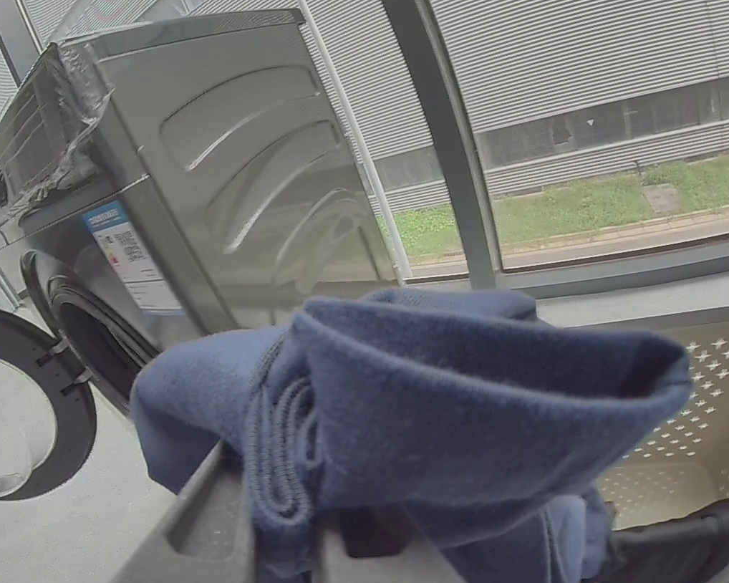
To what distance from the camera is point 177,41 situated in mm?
253

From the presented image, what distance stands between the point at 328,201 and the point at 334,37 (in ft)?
1.882

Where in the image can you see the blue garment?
(450, 402)

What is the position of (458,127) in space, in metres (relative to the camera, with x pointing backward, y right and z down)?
(-0.723, 0.205, -0.326)

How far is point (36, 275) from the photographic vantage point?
1.374 feet

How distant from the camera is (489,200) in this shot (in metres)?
0.933

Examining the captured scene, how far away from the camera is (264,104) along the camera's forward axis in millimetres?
365

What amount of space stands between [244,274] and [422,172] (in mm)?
724

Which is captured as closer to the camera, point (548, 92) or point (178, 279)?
point (178, 279)

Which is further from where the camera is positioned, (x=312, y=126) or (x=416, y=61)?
(x=416, y=61)

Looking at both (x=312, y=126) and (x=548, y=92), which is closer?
(x=312, y=126)

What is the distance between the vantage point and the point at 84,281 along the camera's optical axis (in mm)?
333

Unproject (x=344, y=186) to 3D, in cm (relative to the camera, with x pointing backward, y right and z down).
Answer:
(-51.2, -2.5, -14.6)

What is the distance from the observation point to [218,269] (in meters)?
0.300

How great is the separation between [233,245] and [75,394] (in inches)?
21.40

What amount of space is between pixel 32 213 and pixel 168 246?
20.4 centimetres

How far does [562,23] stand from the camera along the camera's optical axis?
648 millimetres

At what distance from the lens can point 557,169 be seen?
864mm
